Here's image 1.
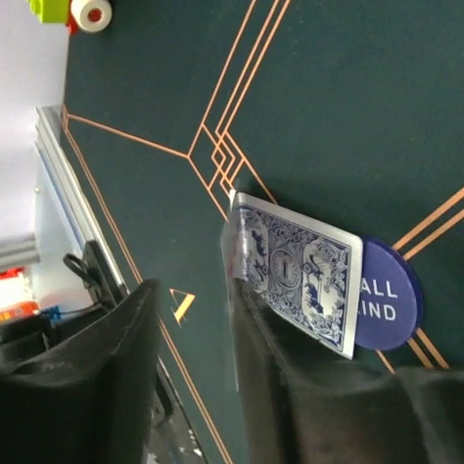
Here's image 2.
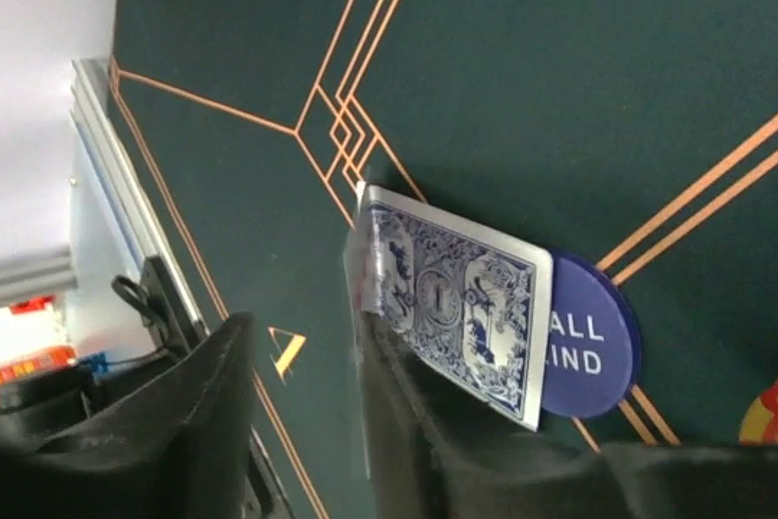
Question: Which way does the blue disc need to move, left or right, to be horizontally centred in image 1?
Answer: Left.

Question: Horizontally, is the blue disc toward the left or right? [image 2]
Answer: Right.

